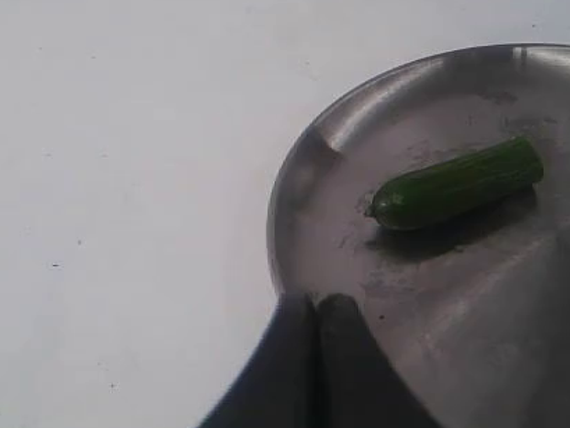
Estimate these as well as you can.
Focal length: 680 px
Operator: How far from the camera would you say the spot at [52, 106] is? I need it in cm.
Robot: 41.4 centimeters
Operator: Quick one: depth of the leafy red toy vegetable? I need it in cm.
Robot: not visible
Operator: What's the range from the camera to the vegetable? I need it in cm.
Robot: 30.3 centimeters
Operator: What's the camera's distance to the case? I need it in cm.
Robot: not found
